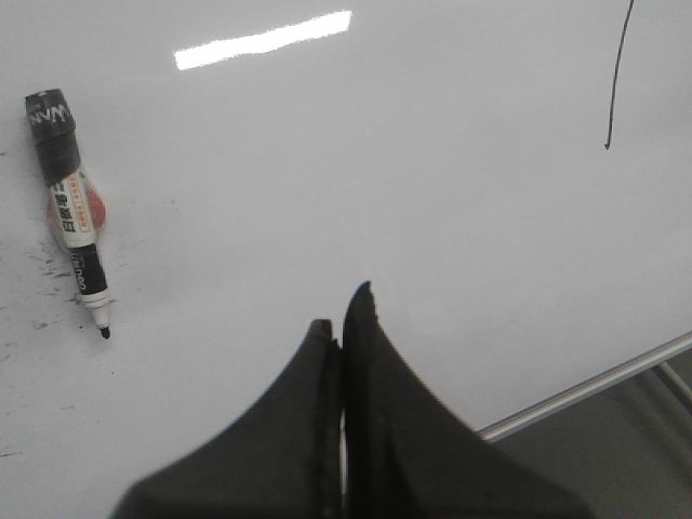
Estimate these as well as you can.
For this image, is the surface at 305,154 less than 70 centimetres away from the camera? Return JSON.
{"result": true}
depth from camera for the surface at 114,481
[centimeters] Return JSON.
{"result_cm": 35.2}
Depth of the surface at 546,381 from the viewer in centimeters? Return JSON.
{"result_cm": 46.1}
Need depth of the surface at 669,94 from the camera. [centimeters] Return JSON.
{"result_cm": 42.5}
Which of the two, the surface at 47,476 or the surface at 575,80, is further from the camera? Return JSON.
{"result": "surface at 575,80"}
How far is the surface at 119,413 from where the picture was taken in centimeters? Return JSON.
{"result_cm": 34.2}
